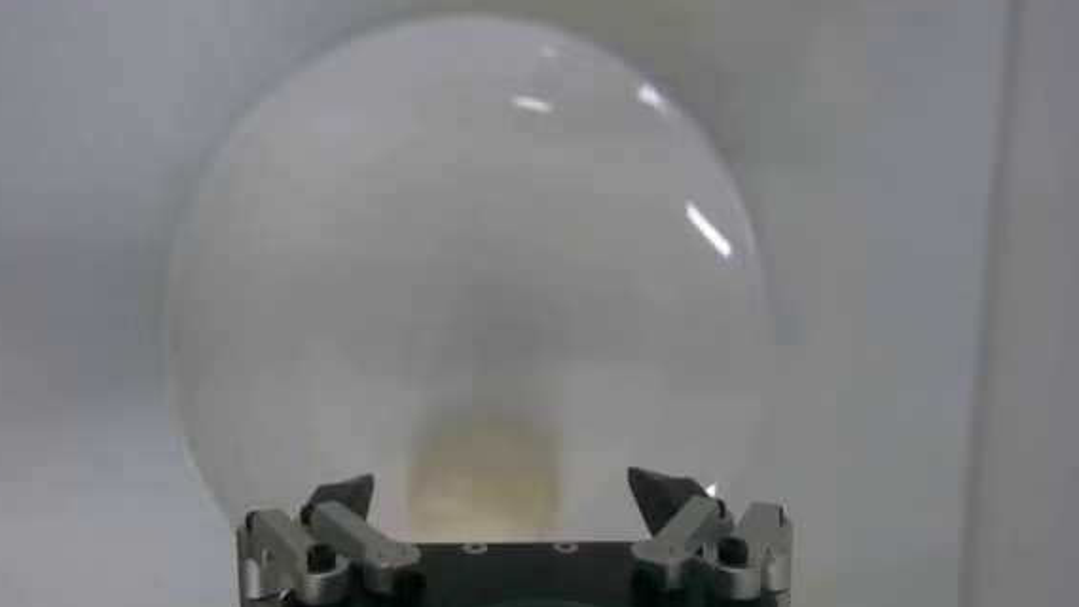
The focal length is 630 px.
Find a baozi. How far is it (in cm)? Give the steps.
Location: (478, 478)
Endpoints: (410, 479), (556, 479)
Size in the image = 556 - 410 = 146 px
True size ≈ 8.1 cm
Depth = focal length · true size / size in the image = 630 · 8.1 / 146 = 35.0 cm
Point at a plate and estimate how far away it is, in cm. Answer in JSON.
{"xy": [473, 228], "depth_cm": 33.0}
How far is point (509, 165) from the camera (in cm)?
33.0
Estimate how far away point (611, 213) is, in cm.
34.4
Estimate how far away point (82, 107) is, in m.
0.291
